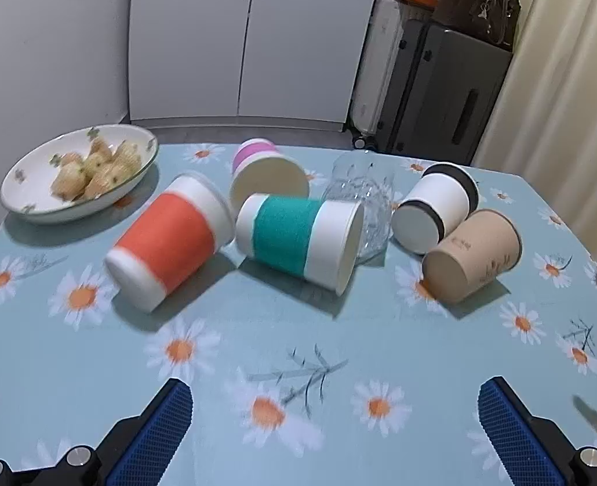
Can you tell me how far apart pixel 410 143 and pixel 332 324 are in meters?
1.062

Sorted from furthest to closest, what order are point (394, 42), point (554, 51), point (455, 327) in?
1. point (394, 42)
2. point (554, 51)
3. point (455, 327)

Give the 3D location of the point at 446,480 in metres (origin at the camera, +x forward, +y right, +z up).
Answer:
(0.178, 0.092, -0.150)

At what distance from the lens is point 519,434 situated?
0.071 meters

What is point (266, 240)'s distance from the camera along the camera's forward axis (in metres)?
0.278

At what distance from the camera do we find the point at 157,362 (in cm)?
22.7

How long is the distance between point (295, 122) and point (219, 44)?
512mm

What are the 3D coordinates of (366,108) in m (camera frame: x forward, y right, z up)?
(1.485, 0.283, 0.598)

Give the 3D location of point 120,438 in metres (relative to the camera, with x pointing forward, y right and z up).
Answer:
(0.074, -0.048, -0.048)

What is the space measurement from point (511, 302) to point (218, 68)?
57.31 inches

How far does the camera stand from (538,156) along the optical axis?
3.213 ft

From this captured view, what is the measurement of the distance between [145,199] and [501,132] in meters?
1.200

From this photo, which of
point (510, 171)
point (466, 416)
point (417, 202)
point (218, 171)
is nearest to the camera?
point (466, 416)

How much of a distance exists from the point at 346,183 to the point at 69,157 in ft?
1.084

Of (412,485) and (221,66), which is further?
(221,66)

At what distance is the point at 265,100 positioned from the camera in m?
1.520

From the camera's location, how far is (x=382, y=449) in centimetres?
19.5

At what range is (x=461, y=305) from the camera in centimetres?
30.2

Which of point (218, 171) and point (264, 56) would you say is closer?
point (218, 171)

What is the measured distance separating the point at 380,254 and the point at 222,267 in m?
0.151

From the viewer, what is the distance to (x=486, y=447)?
0.643 feet

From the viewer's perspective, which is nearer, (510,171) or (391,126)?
(510,171)

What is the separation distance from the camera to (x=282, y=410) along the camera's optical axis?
0.695 feet
